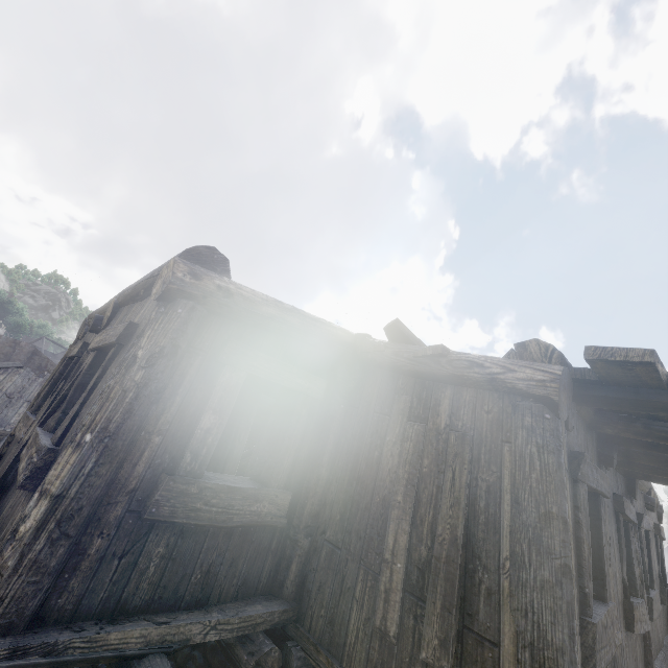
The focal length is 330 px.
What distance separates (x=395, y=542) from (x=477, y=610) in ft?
2.38

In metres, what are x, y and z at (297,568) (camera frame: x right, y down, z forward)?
(-0.35, 2.30, 3.28)

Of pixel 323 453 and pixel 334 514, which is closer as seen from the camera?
pixel 334 514

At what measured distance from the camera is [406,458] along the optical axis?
10.4ft

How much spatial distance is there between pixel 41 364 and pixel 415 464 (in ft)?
158

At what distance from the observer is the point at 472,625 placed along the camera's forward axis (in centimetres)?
227

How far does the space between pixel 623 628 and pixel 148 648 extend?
4671 mm

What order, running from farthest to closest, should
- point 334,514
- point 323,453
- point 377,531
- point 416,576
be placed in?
point 323,453 > point 334,514 > point 377,531 > point 416,576

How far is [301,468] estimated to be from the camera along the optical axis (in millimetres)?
3629

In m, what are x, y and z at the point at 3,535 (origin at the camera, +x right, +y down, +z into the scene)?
(-2.44, 1.49, 2.46)

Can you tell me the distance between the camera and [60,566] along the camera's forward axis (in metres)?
2.11

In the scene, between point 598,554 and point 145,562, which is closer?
point 145,562

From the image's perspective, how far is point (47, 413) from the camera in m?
3.63

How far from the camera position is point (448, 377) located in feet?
10.8

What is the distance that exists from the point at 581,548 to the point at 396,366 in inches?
84.9

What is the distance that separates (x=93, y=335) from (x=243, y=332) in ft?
10.7

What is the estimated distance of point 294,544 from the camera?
3371 mm

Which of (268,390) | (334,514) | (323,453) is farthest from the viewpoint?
(268,390)

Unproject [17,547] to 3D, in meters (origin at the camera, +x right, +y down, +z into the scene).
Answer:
(-1.92, 1.30, 2.03)

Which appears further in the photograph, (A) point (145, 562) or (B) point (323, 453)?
(B) point (323, 453)

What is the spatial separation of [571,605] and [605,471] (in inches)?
101

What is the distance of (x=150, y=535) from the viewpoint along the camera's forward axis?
8.23ft

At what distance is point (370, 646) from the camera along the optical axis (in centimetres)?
261
